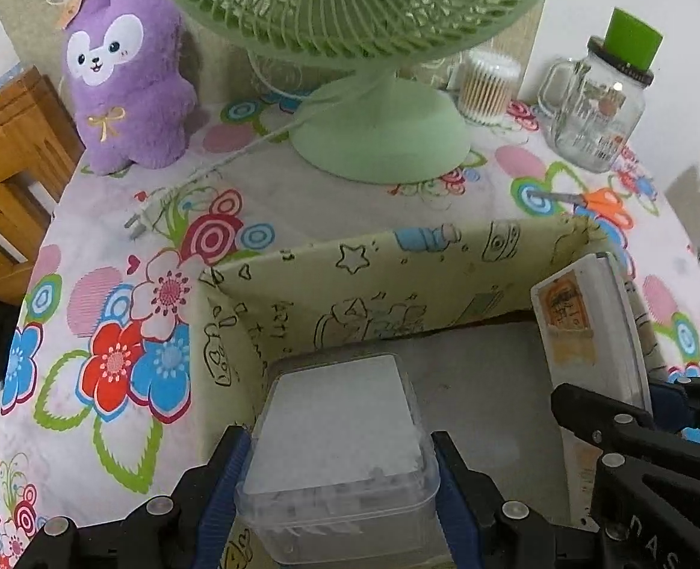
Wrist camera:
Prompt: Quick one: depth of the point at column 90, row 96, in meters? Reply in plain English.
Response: The point at column 90, row 96 has a depth from the camera of 0.244 m.

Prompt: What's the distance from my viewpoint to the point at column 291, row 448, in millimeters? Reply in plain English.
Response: From the lens, the point at column 291, row 448 is about 101 mm away.

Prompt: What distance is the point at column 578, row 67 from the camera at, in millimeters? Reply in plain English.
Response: Looking through the camera, the point at column 578, row 67 is about 266 mm away.

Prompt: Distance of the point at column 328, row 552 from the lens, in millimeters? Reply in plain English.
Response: From the lens, the point at column 328, row 552 is about 88 mm away.

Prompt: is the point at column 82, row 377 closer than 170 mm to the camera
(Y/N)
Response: N.

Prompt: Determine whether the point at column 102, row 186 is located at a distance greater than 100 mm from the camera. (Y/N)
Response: Y.

